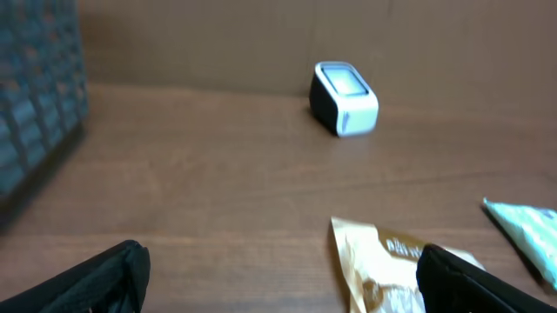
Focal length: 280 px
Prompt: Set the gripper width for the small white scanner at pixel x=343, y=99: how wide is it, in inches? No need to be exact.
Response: Roughly 5 inches.

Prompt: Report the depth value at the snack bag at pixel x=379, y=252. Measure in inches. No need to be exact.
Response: Depth: 10 inches.

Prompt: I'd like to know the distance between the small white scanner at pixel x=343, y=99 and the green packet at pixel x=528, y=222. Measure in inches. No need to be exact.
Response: Close to 11 inches.

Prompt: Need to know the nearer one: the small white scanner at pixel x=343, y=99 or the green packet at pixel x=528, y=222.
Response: The green packet, by the look of it.

